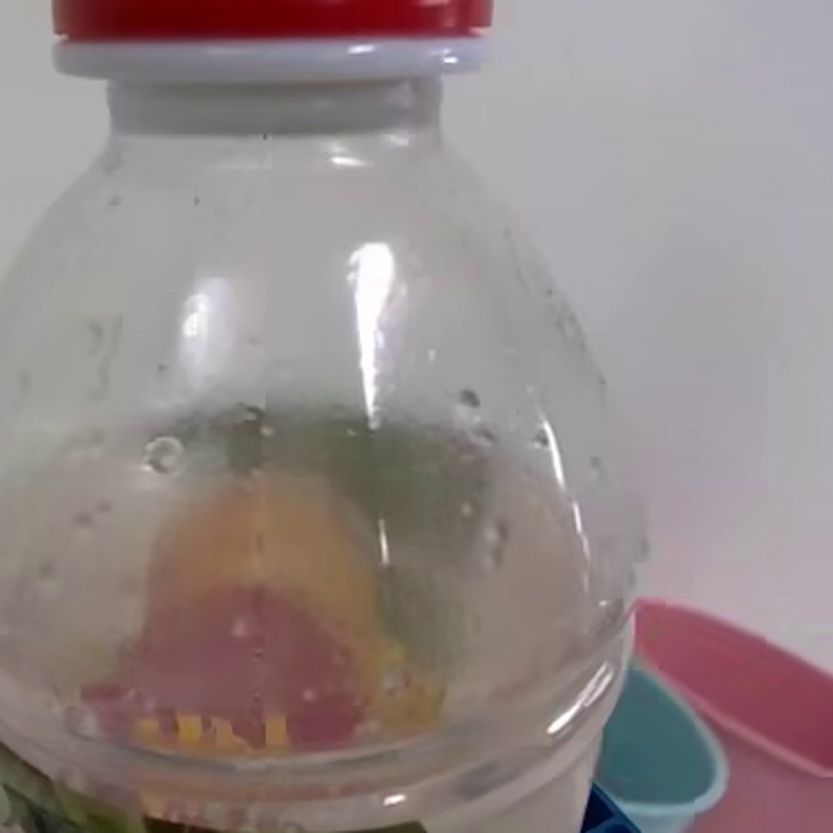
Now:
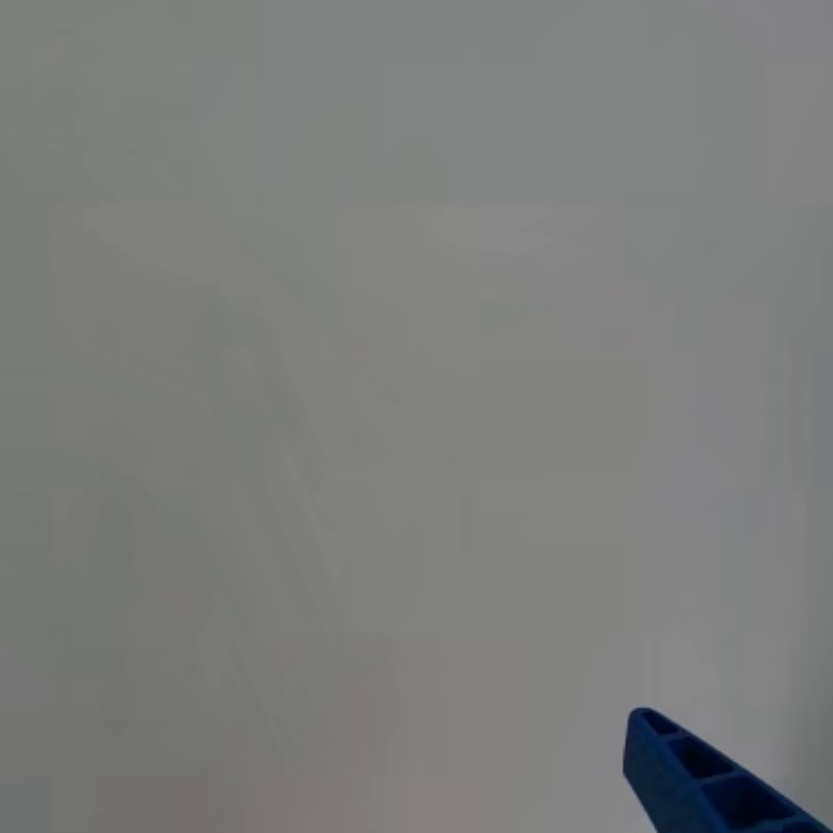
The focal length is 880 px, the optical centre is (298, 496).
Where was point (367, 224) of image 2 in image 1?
out of view
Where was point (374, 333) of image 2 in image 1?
out of view
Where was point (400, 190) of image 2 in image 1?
out of view
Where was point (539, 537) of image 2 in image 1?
out of view
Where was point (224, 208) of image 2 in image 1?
out of view
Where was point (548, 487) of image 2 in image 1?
out of view
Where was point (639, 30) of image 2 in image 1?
out of view
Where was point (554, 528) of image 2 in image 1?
out of view
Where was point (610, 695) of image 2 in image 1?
out of view
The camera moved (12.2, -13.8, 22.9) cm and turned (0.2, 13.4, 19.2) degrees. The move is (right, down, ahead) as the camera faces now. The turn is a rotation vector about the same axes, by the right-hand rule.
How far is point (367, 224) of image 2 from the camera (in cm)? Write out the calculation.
Same point in image 1: out of view, so can't triangulate
Depth by eye ~ 26.8 cm
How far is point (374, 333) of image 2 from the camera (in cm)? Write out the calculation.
Same point in image 1: out of view, so can't triangulate
Depth by eye ~ 28.1 cm
